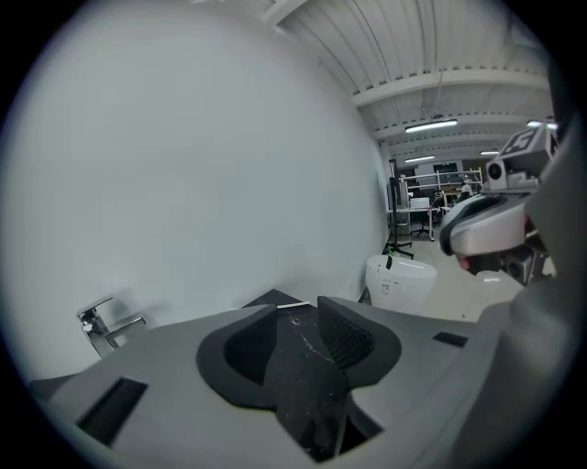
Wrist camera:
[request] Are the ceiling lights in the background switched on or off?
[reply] switched on
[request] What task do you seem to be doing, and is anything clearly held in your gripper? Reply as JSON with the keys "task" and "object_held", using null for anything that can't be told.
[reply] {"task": null, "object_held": null}
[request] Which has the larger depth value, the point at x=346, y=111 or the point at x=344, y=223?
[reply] the point at x=346, y=111
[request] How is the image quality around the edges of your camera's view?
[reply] The wide-angle view is distorted and blurry towards the edges, with dark corners.
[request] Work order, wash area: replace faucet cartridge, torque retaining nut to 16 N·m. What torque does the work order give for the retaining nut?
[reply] 16 N·m
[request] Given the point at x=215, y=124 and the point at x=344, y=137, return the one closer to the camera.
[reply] the point at x=215, y=124
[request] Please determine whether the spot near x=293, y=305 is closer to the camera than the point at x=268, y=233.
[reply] yes
